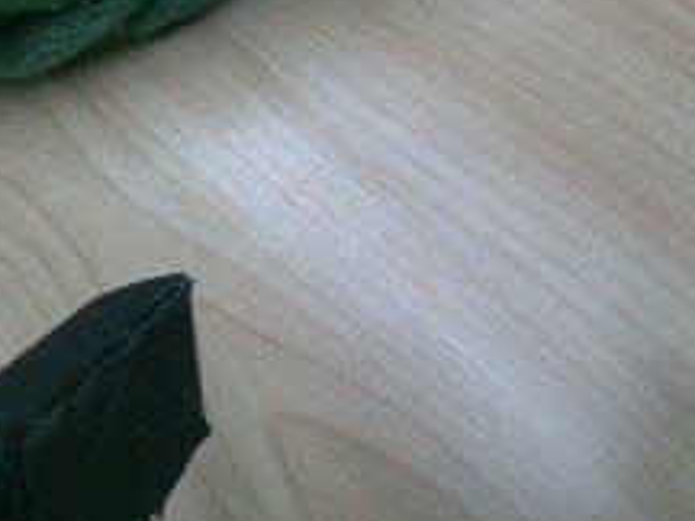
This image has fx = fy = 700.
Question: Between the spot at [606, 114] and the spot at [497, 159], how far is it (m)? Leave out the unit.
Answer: 0.025

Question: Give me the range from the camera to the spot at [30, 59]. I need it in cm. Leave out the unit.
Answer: 13.5

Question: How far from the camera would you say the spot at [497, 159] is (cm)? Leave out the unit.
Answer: 13.3

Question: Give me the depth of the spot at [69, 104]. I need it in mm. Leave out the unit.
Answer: 144

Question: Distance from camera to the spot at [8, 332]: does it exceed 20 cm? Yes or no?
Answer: No

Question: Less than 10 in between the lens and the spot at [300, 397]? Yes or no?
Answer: Yes

